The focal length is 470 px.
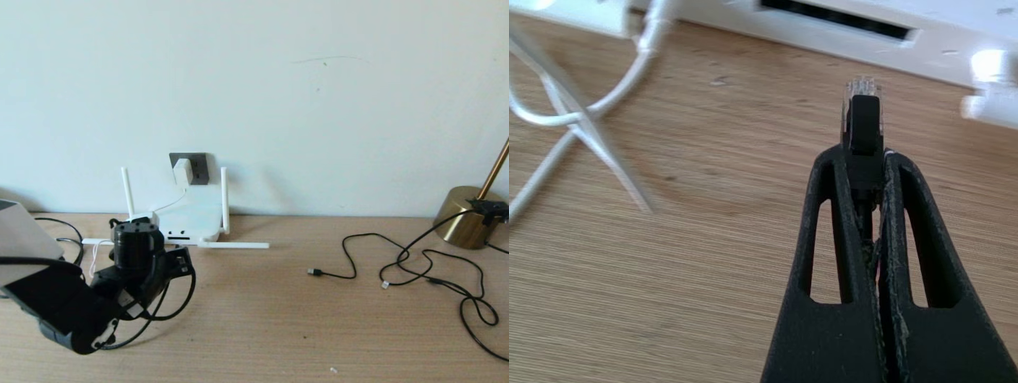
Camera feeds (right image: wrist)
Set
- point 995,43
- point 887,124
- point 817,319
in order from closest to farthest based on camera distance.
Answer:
point 817,319 < point 995,43 < point 887,124

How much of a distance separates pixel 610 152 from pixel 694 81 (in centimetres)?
3.8

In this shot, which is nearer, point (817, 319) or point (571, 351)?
point (817, 319)

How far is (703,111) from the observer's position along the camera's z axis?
16.7 centimetres

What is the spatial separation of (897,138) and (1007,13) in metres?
0.055

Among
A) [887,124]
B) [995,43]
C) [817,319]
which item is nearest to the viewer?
[817,319]

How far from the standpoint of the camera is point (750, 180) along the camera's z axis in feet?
0.527

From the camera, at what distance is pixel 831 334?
0.251 ft

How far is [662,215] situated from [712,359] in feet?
0.157

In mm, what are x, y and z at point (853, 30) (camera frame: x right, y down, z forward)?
(31, -56, 159)

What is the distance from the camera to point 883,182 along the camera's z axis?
11.1 cm

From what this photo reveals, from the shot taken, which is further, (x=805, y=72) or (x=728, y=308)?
(x=805, y=72)

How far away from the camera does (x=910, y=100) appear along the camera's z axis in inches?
6.73

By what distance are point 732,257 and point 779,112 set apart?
0.175ft

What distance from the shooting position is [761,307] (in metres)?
0.151

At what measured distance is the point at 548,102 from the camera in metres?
0.167

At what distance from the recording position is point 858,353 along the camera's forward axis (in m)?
0.072

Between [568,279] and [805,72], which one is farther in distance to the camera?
[805,72]

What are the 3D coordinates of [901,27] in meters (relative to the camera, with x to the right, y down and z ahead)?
(0.048, -0.056, 0.156)

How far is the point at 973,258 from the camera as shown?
16.1 cm

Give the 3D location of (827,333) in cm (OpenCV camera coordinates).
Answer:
(1.1, 2.3, 7.7)

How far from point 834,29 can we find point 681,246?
0.089m

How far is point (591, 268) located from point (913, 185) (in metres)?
0.101
